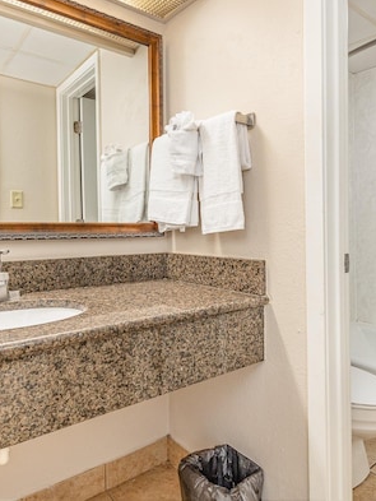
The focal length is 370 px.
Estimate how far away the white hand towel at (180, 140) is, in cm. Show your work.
Opposite edges: (181, 112), (184, 175)
Actual size: about 22.8 cm
Size in pixels = sqrt((184 - 181)^2 + (175 - 112)^2) = 63 px
Distance from the camera = focal length * actual size / size in pixels = 370 * 22.8 / 63 = 133.9 cm
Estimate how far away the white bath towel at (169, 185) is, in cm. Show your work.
Opposite edges: (166, 133), (169, 230)
Actual size: about 37.3 cm
Size in pixels = sqrt((169 - 166)^2 + (230 - 133)^2) = 97 px
Distance from the camera = focal length * actual size / size in pixels = 370 * 37.3 / 97 = 142.3 cm
